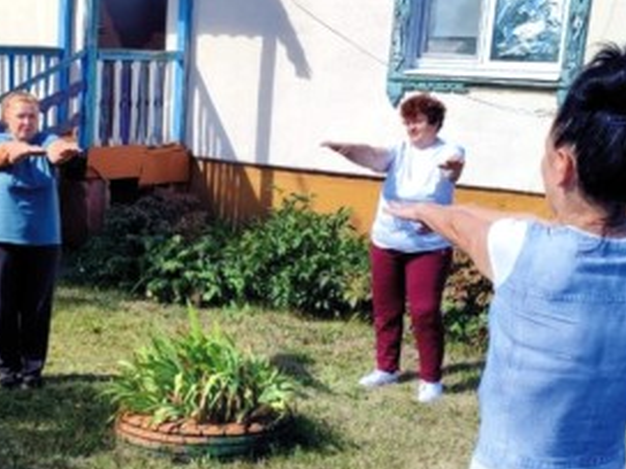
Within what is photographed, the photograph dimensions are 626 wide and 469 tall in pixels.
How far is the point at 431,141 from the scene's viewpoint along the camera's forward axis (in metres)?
6.60

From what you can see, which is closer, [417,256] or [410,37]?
[417,256]

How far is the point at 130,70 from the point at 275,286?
326 cm

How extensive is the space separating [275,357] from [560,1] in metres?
4.12

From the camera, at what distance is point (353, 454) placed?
5.84 m

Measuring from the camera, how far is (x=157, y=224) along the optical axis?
33.6 ft

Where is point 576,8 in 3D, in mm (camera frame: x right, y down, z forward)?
(2122, -1821, 9364)

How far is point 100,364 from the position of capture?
23.9 feet

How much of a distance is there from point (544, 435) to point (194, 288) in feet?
24.0

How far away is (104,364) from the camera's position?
287 inches

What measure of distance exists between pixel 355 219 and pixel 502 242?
8.21 metres

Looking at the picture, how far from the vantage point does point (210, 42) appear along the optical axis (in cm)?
1119

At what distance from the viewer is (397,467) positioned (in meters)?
5.68

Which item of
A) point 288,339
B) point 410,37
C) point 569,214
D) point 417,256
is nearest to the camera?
point 569,214

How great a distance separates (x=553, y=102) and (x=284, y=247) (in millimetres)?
2559

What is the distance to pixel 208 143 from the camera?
1138 cm

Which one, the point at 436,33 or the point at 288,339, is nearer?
the point at 288,339

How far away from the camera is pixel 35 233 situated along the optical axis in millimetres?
6328

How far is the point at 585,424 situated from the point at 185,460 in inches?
138

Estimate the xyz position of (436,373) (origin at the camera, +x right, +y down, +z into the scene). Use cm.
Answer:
(77, 88, 688)

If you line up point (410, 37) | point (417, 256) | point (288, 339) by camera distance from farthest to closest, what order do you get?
point (410, 37)
point (288, 339)
point (417, 256)

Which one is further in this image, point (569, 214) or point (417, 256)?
point (417, 256)

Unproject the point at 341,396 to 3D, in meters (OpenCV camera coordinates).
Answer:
(0.18, 1.03, 6.86)
